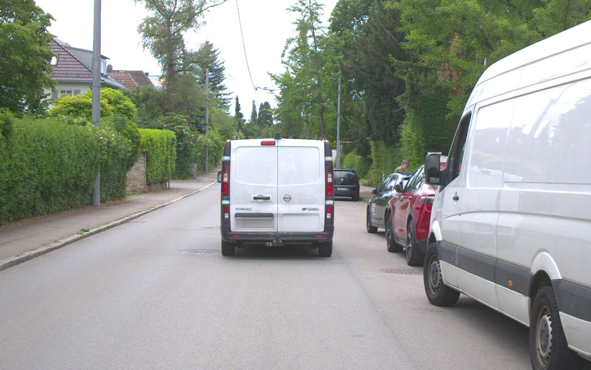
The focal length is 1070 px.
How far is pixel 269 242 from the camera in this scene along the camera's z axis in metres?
16.5

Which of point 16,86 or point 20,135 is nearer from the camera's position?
point 20,135

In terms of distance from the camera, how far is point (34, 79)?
40.3 metres

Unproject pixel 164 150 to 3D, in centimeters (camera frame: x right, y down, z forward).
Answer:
(-643, -165, 5249)

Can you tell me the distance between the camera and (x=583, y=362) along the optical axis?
23.3 feet

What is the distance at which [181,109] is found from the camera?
245 ft

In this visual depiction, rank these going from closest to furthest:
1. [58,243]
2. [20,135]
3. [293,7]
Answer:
[58,243] → [20,135] → [293,7]

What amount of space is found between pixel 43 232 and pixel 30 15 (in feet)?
56.4

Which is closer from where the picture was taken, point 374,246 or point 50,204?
point 374,246

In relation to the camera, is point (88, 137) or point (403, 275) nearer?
point (403, 275)

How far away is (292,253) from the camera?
18264mm

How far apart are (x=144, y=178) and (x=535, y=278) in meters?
43.4

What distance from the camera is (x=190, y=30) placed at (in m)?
77.4

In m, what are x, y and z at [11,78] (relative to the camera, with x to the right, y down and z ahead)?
(-10.12, -3.76, 37.96)

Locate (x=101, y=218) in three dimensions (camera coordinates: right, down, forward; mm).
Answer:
(-5105, 870, 28109)

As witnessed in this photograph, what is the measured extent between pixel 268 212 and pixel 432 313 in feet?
18.7

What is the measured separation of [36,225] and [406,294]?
1272 centimetres

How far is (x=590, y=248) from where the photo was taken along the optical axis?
6.71 meters

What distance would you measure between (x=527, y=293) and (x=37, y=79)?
34.7 m

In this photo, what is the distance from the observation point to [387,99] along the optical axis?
1968 inches

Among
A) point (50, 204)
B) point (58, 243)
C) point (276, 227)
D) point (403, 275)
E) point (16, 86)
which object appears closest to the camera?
point (403, 275)

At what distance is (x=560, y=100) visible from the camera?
7.88 m

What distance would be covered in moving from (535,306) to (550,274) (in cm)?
50
